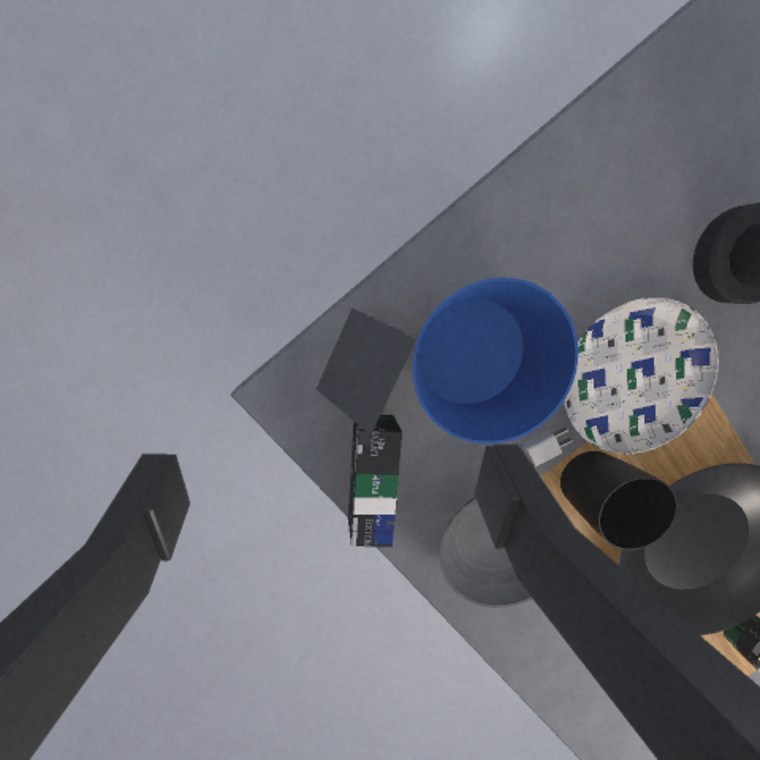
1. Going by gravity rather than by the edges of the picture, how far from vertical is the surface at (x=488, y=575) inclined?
~55 deg
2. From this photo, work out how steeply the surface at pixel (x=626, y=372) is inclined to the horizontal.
~0 deg
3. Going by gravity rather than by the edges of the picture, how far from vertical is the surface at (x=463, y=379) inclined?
~90 deg
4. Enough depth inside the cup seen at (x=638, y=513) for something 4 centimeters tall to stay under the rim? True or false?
True
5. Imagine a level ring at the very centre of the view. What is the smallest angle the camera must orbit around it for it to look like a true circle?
~16 deg
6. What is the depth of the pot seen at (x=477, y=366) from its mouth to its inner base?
~6 centimeters
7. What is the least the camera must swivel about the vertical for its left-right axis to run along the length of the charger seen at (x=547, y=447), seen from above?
~27 deg
